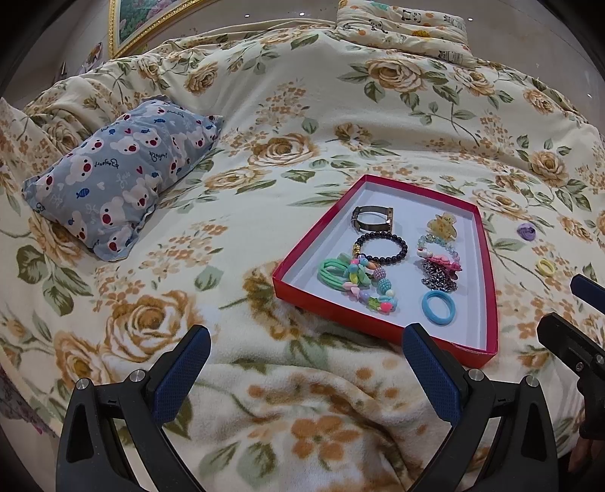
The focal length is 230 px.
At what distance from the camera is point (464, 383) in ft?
0.194

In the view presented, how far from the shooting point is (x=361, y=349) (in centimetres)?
18.3

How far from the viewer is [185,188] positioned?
1.751 ft

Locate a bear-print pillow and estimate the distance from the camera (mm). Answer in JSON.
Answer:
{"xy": [117, 177], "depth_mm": 339}

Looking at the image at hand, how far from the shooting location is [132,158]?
0.370 meters

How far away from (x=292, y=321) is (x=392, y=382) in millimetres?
112

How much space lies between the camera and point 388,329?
168 millimetres

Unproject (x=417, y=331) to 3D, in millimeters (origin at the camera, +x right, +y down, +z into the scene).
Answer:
(52, 34, 96)

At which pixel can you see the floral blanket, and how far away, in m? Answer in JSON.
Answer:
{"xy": [302, 94], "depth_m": 0.520}

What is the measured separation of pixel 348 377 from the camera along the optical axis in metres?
0.167

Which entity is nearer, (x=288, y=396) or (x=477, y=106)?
(x=288, y=396)

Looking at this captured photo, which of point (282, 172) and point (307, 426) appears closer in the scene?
point (307, 426)

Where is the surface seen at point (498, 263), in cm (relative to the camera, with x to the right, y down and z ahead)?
(26.3, 0.6, 23.8)

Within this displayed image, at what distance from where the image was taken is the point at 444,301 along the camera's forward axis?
8.15 inches

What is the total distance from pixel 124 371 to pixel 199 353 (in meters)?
0.206

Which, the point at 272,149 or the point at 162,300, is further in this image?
the point at 272,149

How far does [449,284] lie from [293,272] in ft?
0.565

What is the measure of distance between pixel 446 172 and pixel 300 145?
14.91 inches

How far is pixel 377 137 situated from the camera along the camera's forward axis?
0.545m
